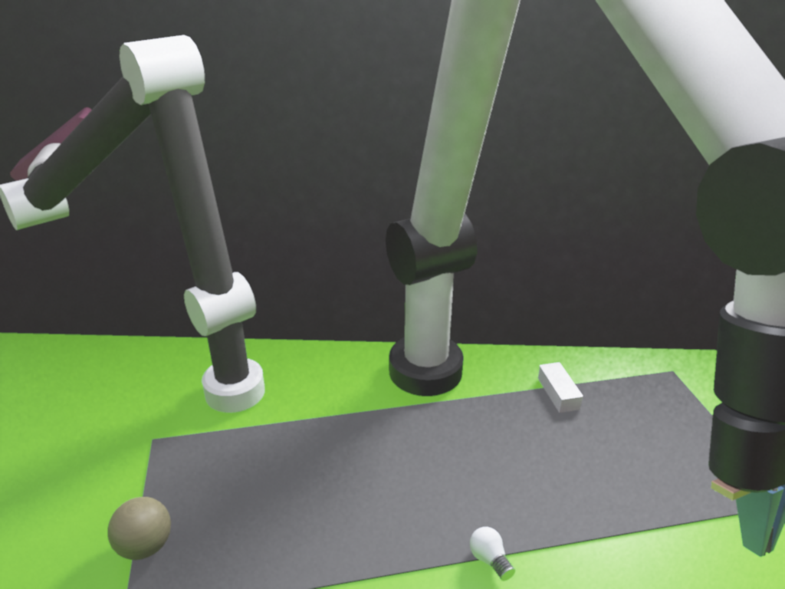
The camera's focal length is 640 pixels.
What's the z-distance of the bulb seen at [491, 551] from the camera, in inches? Approx. 23 in
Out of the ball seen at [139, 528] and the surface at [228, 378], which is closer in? The ball seen at [139, 528]
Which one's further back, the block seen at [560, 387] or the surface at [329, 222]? The surface at [329, 222]
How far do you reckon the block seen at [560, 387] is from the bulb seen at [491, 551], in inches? Approx. 10 in
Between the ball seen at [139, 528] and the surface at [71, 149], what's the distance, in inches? Approx. 16 in
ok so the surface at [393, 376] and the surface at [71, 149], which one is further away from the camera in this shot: The surface at [393, 376]
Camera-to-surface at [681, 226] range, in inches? Approx. 43 in
